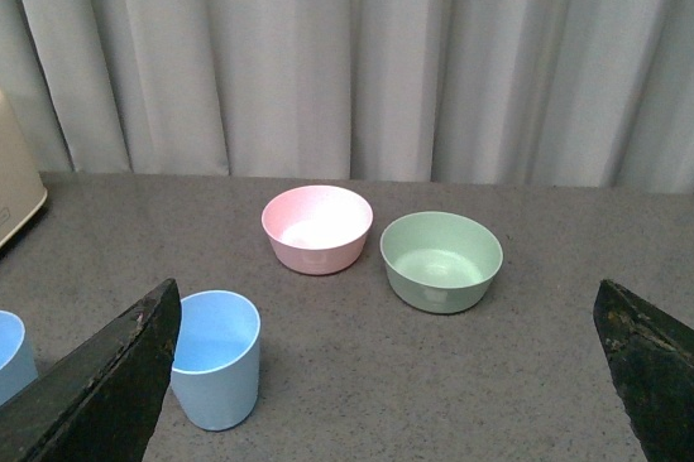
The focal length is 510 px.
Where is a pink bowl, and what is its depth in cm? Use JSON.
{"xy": [315, 224], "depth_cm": 60.2}
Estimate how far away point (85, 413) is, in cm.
6.8
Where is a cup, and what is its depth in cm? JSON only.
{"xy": [214, 376], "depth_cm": 33.3}
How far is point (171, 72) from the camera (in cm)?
62.7
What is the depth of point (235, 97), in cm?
66.6
